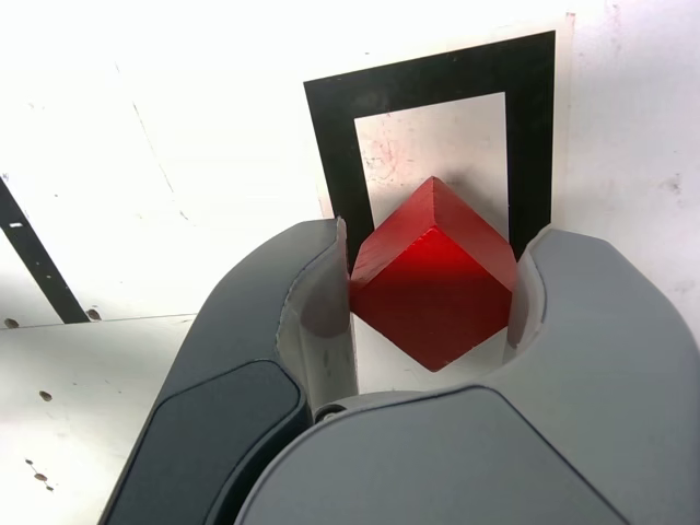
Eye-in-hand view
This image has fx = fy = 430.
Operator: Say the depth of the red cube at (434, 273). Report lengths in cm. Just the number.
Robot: 11.9
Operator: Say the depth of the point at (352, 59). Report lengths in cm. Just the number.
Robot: 17.0
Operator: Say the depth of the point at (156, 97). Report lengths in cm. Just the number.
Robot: 18.8
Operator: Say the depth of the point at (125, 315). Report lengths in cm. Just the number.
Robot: 25.8
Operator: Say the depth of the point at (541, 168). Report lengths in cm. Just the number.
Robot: 18.0
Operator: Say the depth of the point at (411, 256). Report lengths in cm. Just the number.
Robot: 11.9
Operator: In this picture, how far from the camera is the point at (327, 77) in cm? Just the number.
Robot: 17.4
